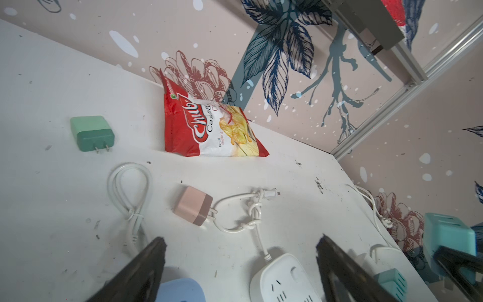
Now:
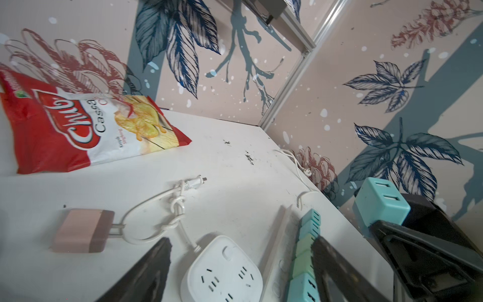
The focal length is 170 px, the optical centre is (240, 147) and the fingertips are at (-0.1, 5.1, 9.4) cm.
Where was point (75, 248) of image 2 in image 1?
[187, 216]
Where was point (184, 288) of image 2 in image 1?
[255, 287]
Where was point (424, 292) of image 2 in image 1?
out of view
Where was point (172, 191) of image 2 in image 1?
[251, 195]
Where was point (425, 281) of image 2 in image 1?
out of view
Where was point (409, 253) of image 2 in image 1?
out of view
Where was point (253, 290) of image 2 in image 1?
out of view
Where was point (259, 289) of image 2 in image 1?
out of view
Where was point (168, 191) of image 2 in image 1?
[247, 194]
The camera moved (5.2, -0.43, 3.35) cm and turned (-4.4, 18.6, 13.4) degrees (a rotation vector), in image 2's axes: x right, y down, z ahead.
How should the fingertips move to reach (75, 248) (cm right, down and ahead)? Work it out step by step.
Same point in image 1: (187, 216)
Lens distortion: small
Without the rotation = (187, 216) rotated by (4.4, -18.6, -13.4) degrees = (140, 229)
Disparity in x = 140 - 75 = 65 px
Pixels from centre = 140 - 240 = -100 px
Depth = (focal length × move right - pixels from centre × move ahead) / disparity = (170 × 5.2 - (-100) × 3.35) / 65 = (884 - (-335)) / 65 = 1219 / 65 = 18.8 cm
Right of the camera ≈ -18.3 cm
Down from the camera ≈ 10.5 cm
Offset = (right, down, depth) - fingertips = (-18.3, 10.5, 18.8) - (-0.1, 5.1, 9.4) = (-18.2, 5.4, 9.4) cm
Between the fingers? no
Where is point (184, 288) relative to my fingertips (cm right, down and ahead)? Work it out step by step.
Same point in image 1: (255, 287)
Lens distortion: small
Without the rotation = (255, 287) rotated by (4.4, -18.6, -13.4) degrees = (229, 265)
Disparity in x = 229 - 184 = 45 px
Pixels from centre = 229 - 240 = -11 px
Depth = (focal length × move right - pixels from centre × move ahead) / disparity = (170 × 5.2 - (-11) × 3.35) / 45 = (884 - (-36.85)) / 45 = 920.85 / 45 = 20.5 cm
Right of the camera ≈ -6.8 cm
Down from the camera ≈ 15.9 cm
Offset = (right, down, depth) - fingertips = (-6.8, 15.9, 20.5) - (-0.1, 5.1, 9.4) = (-6.7, 10.8, 11.1) cm
Between the fingers? no
